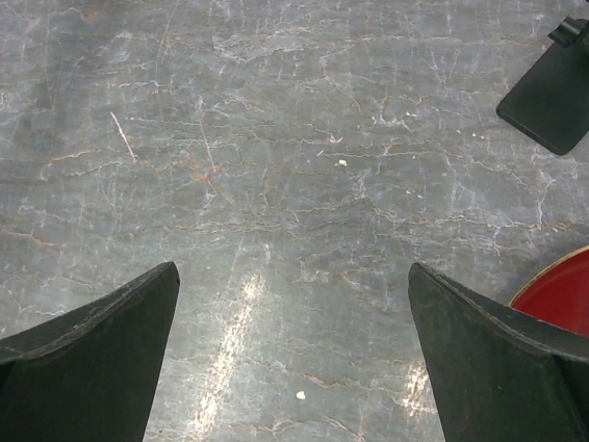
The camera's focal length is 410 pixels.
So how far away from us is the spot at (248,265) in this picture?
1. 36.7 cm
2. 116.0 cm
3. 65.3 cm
1.
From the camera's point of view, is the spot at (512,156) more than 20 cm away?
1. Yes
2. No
1.
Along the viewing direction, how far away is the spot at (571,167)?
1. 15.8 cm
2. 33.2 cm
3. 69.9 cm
2.
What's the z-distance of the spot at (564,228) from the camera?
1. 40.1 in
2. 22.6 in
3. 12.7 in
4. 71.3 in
3.
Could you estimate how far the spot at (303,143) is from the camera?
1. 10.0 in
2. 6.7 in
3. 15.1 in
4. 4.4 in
3.
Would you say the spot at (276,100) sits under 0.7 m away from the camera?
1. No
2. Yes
2.
